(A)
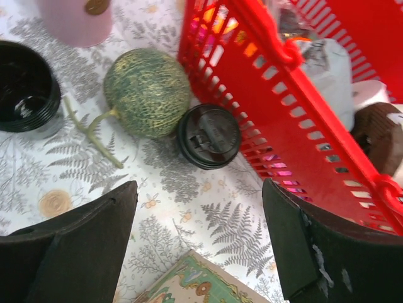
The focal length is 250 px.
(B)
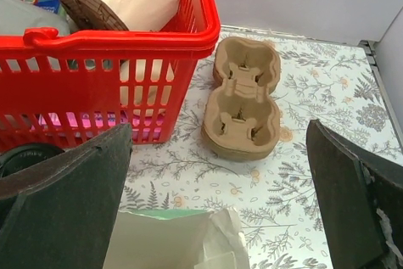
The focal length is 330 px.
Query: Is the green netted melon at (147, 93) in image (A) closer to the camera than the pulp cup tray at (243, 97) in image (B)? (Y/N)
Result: Y
